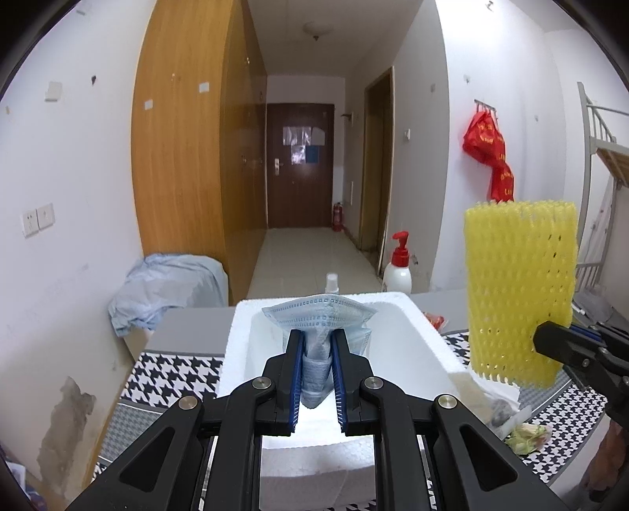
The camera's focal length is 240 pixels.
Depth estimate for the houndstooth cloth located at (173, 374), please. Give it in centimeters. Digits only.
32
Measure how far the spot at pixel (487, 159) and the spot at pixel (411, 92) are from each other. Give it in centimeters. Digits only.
79
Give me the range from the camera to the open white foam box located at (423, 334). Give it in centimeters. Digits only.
19
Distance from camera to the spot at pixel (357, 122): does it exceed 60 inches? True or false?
True
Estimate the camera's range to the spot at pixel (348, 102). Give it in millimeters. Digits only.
2889
